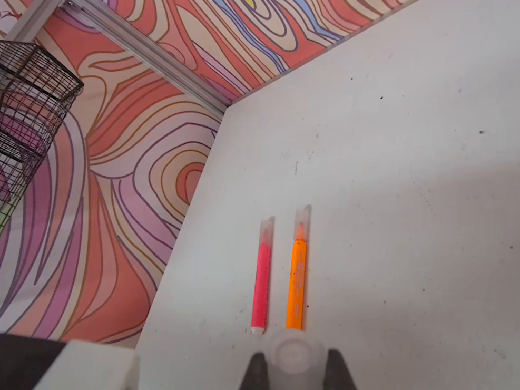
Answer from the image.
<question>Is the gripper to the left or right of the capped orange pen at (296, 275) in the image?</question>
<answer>left</answer>
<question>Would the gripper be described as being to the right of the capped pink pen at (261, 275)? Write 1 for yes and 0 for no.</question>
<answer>1</answer>
